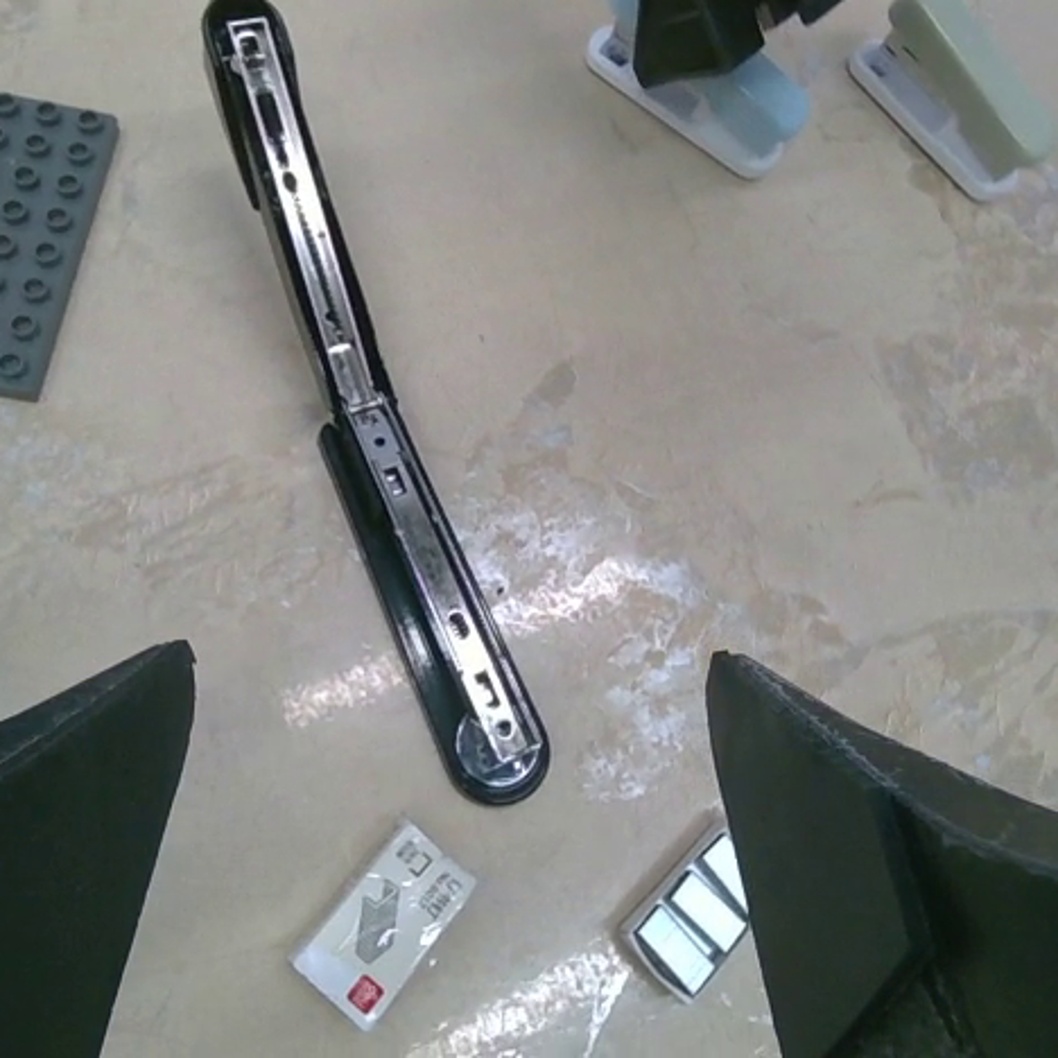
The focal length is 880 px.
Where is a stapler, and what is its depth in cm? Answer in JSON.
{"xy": [939, 75], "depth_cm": 42.0}
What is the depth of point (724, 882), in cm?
29.8
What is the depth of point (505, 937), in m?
0.290
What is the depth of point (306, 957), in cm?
26.2
